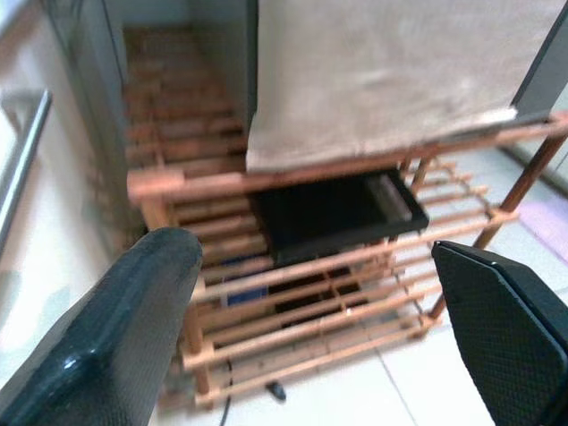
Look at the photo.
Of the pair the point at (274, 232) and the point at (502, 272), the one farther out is the point at (274, 232).
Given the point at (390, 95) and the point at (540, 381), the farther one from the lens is the point at (390, 95).
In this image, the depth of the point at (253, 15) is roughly 268 mm.
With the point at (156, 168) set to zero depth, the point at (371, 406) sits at 441 mm.
